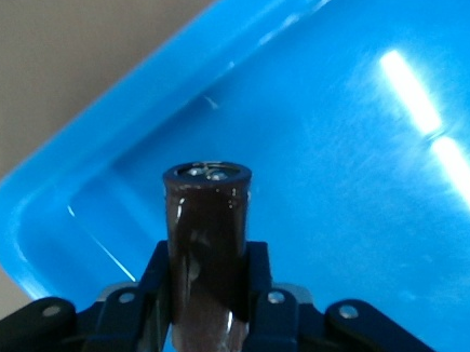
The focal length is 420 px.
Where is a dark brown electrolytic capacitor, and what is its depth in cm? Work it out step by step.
Position in the image: (206, 192)
Edge pixels: (170, 261), (244, 261)
Apparent size = 244 - 170 = 74 px
True size ≈ 2.4 cm
Depth = focal length × true size / apparent size = 420 × 2.4 / 74 = 13.6 cm
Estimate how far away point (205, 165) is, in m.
0.154
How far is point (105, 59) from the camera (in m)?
0.182
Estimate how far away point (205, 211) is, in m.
0.128
